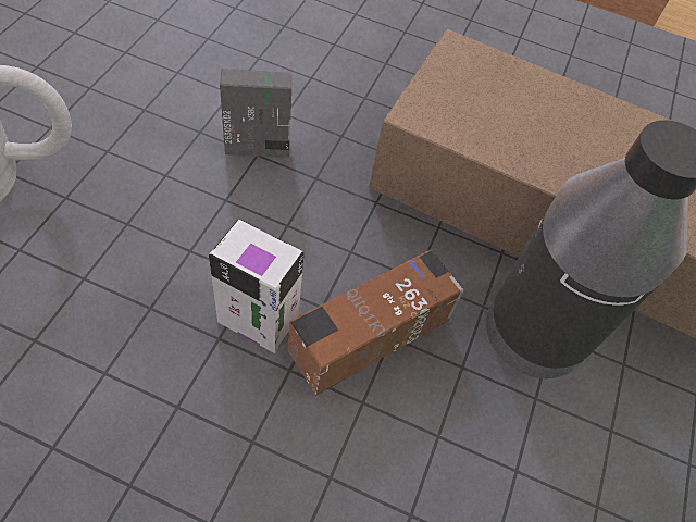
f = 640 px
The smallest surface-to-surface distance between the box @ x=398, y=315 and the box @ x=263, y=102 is 12.2cm.
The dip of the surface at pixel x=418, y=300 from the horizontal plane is 0°.
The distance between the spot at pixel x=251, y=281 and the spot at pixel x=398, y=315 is 8.1cm.
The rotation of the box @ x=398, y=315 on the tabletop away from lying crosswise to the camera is 33°.
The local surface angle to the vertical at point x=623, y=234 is 29°.
